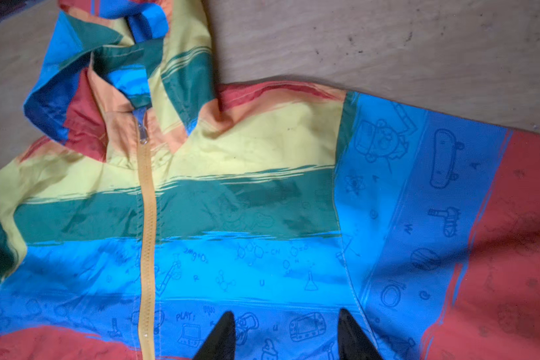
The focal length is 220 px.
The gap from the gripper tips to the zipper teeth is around 22.0 cm.
